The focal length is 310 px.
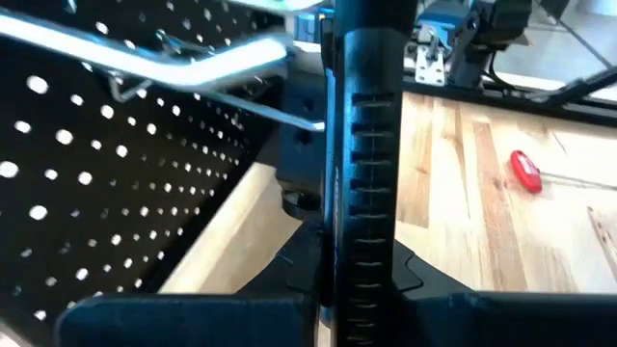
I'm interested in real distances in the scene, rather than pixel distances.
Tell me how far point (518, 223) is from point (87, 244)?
38.2 cm

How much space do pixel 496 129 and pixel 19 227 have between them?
1.804ft

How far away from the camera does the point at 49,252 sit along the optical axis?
0.483ft

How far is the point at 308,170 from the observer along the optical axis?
0.158 m

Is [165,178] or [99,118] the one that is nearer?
[99,118]

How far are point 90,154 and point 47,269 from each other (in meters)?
0.058

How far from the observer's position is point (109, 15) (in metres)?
0.146

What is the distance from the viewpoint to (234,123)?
0.994 feet

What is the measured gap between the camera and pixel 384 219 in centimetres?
6.4

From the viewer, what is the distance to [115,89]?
0.155 metres

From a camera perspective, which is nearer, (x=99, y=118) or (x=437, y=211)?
(x=99, y=118)

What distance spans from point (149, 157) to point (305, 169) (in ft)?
0.360

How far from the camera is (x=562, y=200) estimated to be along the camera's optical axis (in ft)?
1.197

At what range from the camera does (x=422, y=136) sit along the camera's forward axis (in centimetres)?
45.9

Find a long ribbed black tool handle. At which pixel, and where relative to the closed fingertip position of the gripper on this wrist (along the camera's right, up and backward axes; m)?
(365, 164), offset (0.001, 0.021, 0.047)

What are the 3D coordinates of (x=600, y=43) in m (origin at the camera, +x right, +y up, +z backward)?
(3.046, 1.391, -3.258)

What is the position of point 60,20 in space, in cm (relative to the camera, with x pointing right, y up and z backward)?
(-10.4, 6.5, -12.9)

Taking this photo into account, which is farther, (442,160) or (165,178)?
(442,160)

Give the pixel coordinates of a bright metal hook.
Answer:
(207, 66)

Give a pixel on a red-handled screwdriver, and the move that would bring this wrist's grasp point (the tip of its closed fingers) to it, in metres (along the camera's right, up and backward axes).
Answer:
(527, 172), offset (0.256, 0.024, -0.270)
